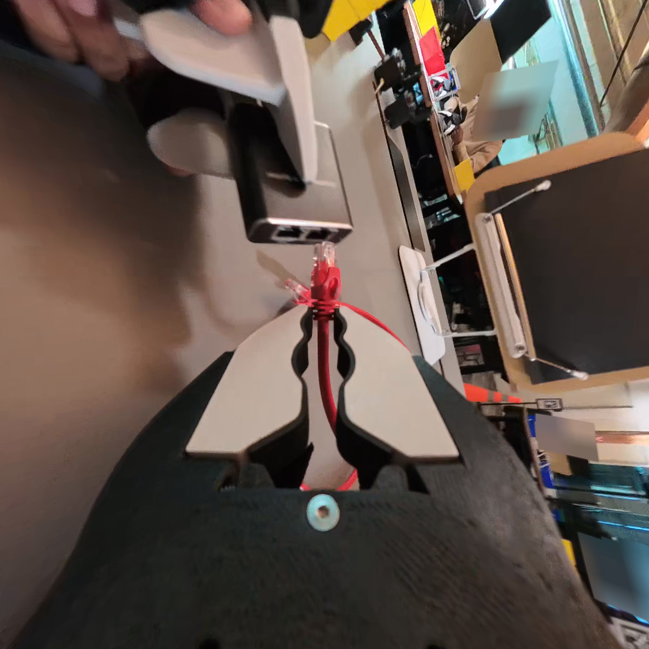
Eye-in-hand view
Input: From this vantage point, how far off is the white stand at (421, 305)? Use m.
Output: 0.51 m.
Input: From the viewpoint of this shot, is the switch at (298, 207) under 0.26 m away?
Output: yes
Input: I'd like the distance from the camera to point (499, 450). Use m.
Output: It's roughly 0.07 m from the lens.
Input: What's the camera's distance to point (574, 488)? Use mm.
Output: Its depth is about 3759 mm.
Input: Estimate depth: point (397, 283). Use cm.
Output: 45 cm from the camera.
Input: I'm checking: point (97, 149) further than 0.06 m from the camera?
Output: yes
